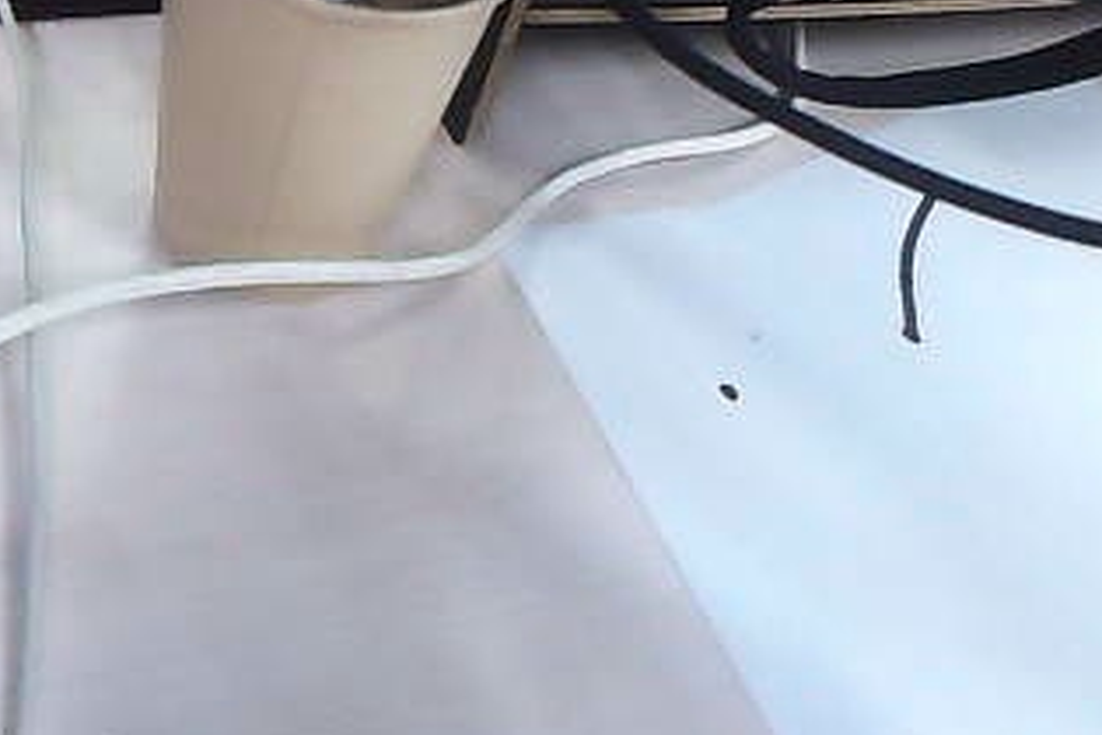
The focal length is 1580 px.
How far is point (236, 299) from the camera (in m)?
0.358
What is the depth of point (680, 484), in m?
0.359
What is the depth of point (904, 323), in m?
0.424
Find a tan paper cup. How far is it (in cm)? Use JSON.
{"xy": [299, 106], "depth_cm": 32.1}
